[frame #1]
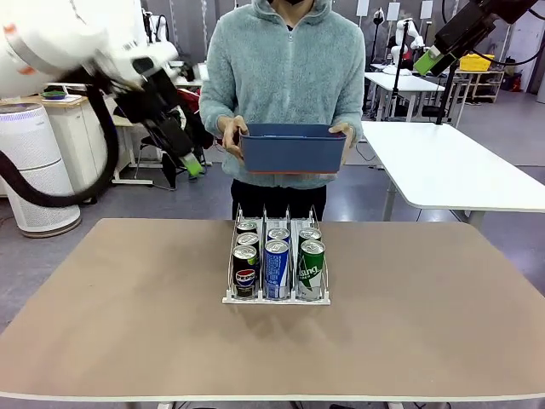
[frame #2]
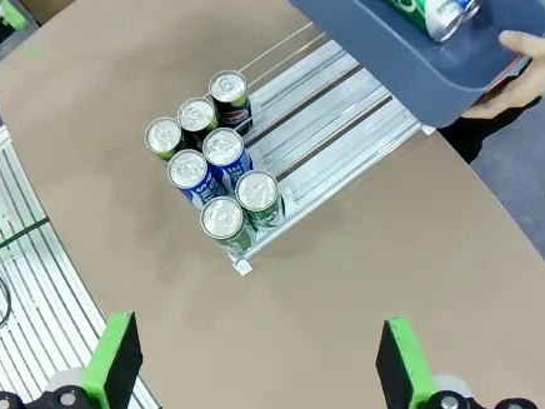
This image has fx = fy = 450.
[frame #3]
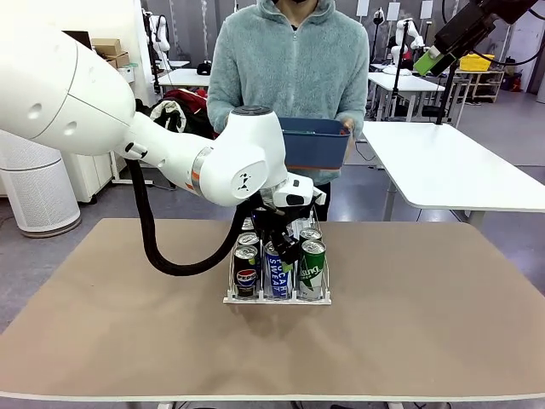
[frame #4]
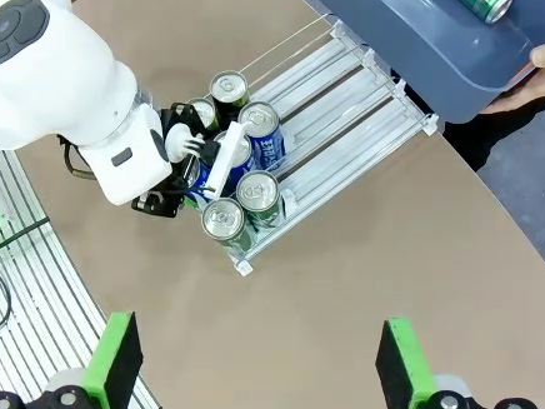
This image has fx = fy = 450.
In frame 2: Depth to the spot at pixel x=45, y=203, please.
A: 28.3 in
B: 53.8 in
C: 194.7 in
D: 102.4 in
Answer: A
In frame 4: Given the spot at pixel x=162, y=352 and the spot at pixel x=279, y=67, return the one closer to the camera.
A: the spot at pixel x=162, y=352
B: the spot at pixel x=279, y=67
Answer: A
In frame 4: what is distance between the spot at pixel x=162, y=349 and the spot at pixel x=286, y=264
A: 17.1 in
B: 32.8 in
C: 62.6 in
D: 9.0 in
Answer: D
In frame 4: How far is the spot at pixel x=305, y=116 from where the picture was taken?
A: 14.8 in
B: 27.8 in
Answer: B
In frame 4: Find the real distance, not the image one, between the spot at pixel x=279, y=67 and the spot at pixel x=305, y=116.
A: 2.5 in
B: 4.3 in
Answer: B
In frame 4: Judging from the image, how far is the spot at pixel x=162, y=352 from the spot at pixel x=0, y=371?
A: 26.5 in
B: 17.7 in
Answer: B
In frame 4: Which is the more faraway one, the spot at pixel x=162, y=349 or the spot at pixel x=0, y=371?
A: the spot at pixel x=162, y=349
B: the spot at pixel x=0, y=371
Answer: B
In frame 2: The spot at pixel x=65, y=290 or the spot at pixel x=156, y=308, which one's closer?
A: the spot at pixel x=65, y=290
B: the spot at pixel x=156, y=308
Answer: B
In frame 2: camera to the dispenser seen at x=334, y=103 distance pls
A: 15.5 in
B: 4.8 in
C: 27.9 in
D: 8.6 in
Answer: C
